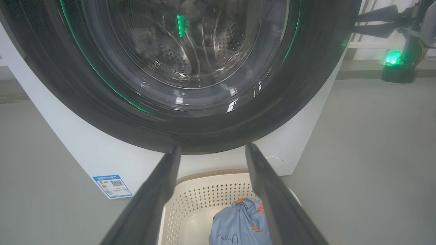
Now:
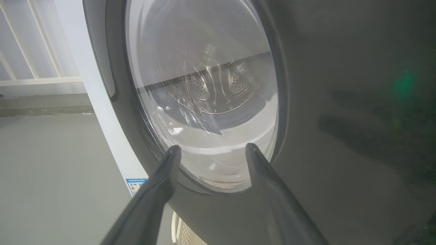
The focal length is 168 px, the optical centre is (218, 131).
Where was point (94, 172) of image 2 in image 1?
[61, 168]
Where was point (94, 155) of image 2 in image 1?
[61, 147]
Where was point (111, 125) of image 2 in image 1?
[55, 112]
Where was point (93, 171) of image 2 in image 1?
[60, 167]
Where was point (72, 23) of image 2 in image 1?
out of view
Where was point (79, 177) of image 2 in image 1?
[44, 175]
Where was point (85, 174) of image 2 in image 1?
[51, 171]
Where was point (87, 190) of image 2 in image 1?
[54, 190]
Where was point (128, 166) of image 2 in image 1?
[92, 162]
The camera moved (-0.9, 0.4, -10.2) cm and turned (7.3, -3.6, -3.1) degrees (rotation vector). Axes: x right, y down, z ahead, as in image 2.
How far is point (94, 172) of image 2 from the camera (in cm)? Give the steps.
Same point in image 1: (61, 168)
Lens distortion: too large to triangulate
Depth ~ 71.8 cm
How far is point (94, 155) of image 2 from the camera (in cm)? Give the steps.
Same point in image 1: (61, 147)
Lens distortion: too large to triangulate
Depth ~ 81.3 cm
